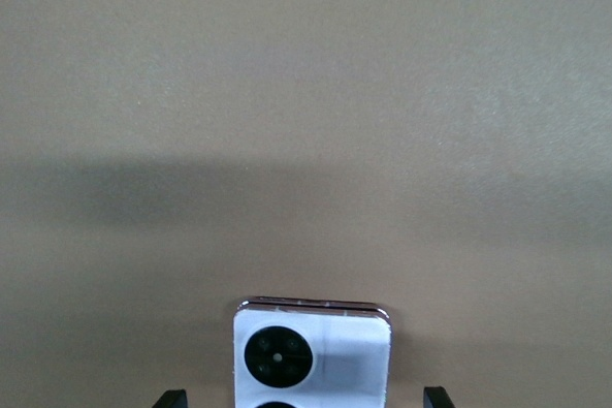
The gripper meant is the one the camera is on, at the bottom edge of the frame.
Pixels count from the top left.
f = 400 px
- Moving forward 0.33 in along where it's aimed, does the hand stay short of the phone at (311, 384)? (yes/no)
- Yes
